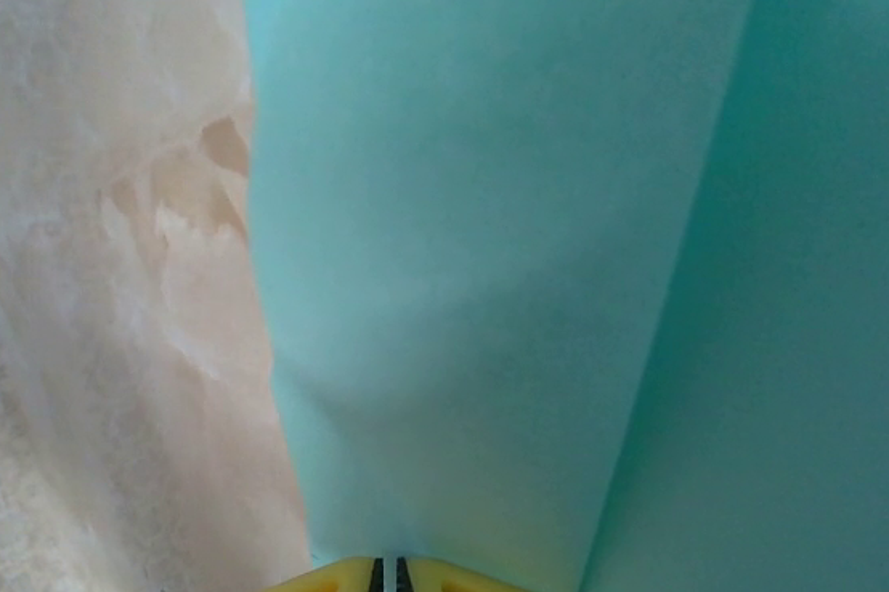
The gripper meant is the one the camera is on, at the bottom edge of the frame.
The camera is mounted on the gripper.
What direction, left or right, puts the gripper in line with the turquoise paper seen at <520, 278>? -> right
